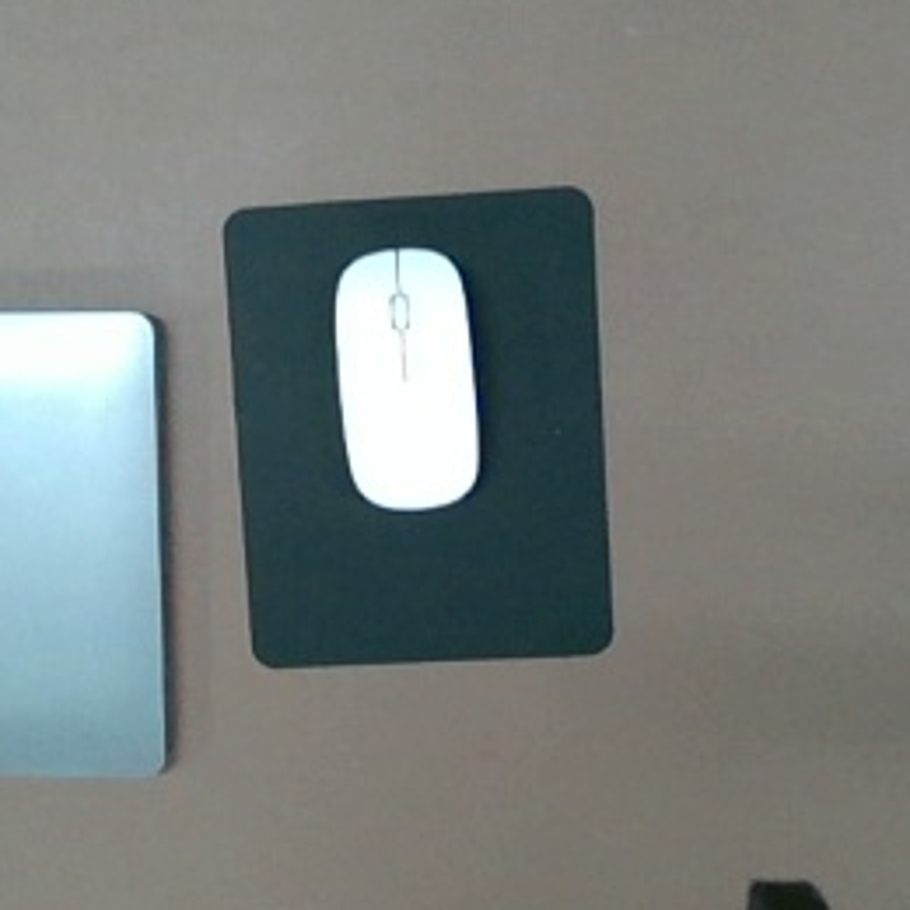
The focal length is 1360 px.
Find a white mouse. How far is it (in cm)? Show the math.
Pixel: (400, 299)
Edges: (395, 249), (417, 510)
Apparent size = √((417 − 395)² + (510 − 249)²) = 262 px
True size ≈ 11.5 cm
Depth = focal length × true size / apparent size = 1360 × 11.5 / 262 = 59.7 cm
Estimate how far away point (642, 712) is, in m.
0.611
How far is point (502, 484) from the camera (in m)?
0.606
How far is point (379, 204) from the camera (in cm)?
59.8
